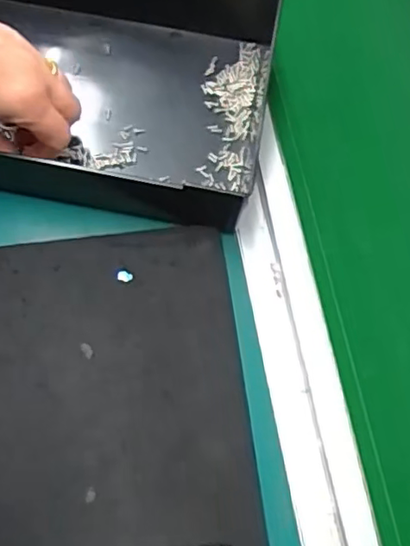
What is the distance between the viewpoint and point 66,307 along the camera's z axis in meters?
0.355

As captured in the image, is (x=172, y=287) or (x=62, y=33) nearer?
(x=172, y=287)

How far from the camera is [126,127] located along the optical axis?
400 mm

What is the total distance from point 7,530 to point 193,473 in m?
0.103

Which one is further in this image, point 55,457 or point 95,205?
point 95,205

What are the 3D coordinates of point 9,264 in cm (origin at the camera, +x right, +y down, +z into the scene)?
(-12.1, -0.5, 36.0)

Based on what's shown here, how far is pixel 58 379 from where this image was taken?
1.122 ft

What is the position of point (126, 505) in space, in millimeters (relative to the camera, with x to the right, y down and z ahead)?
(-43, 125, 321)

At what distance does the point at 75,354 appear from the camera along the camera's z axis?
0.347 m

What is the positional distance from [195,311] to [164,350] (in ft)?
0.102

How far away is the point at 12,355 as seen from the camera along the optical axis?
0.343 m

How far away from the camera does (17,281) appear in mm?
355

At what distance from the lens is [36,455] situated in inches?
12.83

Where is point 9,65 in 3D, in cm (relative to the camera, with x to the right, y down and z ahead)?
(-10.6, -11.2, 31.2)

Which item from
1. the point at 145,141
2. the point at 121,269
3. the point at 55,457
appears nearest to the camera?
the point at 55,457

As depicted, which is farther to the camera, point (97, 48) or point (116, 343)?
point (97, 48)

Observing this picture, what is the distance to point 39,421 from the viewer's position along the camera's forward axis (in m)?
0.333

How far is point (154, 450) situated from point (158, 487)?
1.9 centimetres

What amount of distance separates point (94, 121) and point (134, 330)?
0.150m

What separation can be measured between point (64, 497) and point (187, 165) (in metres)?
0.218

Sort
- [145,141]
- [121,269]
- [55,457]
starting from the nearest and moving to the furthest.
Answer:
[55,457] < [121,269] < [145,141]

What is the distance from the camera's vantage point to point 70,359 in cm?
34.6

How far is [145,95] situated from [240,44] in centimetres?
8.1
